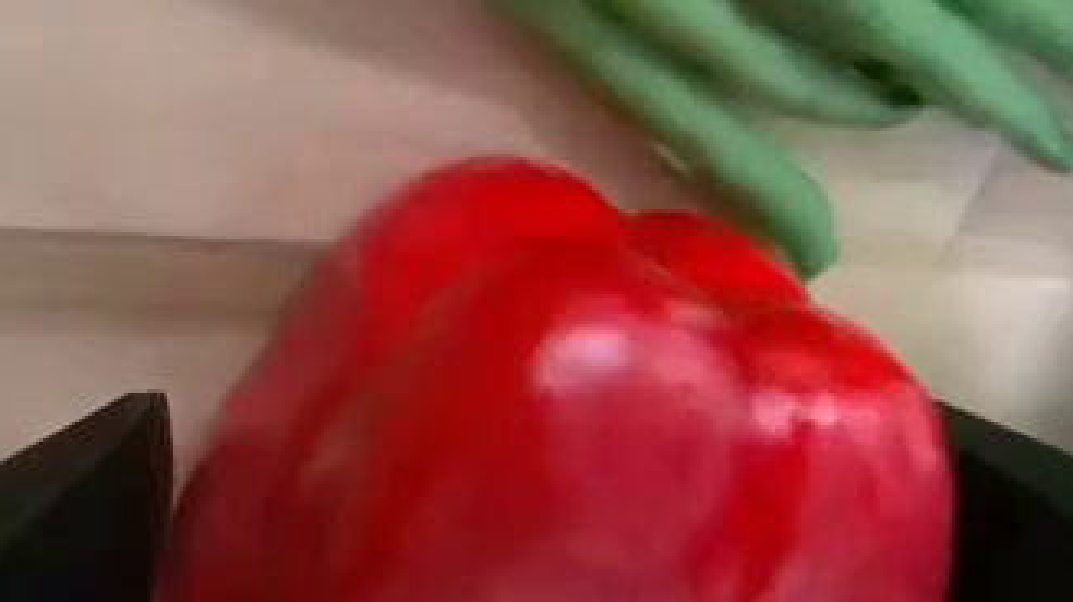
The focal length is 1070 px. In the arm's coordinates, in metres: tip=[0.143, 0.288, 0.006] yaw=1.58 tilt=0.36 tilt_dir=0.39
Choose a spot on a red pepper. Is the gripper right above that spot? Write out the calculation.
Red pepper: at (557, 528)
Going straight down, the gripper lands at: (534, 427)
Gap right in the image: about -0.006 m, after correcting for the viewing angle (in raw pixels, the point is right of the landing spot)
Gap up in the image: about 0.023 m, after correcting for the viewing angle (in raw pixels, the point is below the landing spot)
Image right, in the arm's axes = (cos(yaw), sin(yaw)) = (cos(1.58), sin(1.58)) = (-0.009, 1.000)
Image up, in the arm's axes = (-sin(yaw), cos(yaw)) = (-1.000, -0.009)
Move = gap right * image right + gap up * image up = -0.006 * (-0.009, 1.000) + 0.023 * (-1.000, -0.009) = (-0.023, -0.006) m
Goal = tip + move = (0.143, 0.288) + (-0.023, -0.006) = (0.120, 0.282) m
Length of the move = sqrt((-0.023)^2 + (-0.006)^2) = 0.024 m
Lined up (within 0.02 m)? 0.024 >= 0.02, so no
